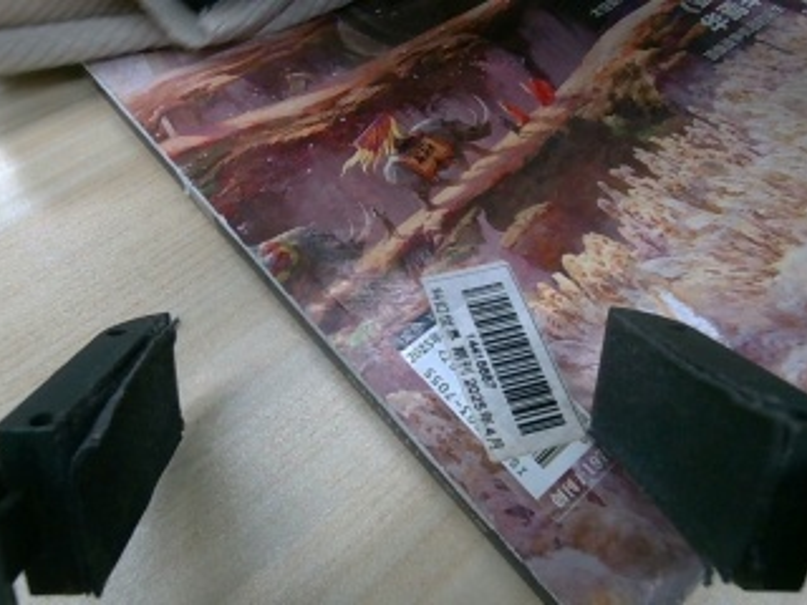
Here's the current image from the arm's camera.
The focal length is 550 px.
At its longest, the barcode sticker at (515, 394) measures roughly 0.039 meters.
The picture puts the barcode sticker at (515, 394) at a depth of 0.103 meters.
